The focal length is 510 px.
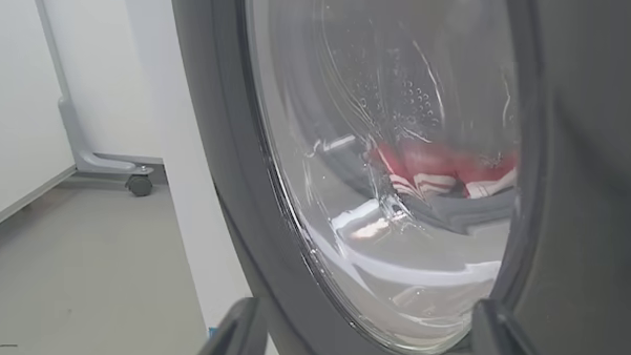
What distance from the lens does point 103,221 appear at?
123.5cm

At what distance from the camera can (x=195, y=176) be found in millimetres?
548

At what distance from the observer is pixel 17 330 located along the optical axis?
877 millimetres

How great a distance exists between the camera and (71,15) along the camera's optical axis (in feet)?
4.00

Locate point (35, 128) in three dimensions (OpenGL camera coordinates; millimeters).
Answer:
(-607, 100, -1227)

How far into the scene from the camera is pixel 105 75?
1.27 metres

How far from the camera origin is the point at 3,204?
113.7 cm

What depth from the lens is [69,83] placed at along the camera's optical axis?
1.30m

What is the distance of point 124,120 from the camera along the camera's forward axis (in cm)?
130.7

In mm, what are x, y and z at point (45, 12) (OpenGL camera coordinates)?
(-570, 346, -1231)

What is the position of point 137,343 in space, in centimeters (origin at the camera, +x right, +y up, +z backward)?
(-28.3, -26.5, -82.3)

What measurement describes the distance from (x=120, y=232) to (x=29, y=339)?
0.35 m

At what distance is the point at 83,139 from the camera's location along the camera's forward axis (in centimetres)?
135.4

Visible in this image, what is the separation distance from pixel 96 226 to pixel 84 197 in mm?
175
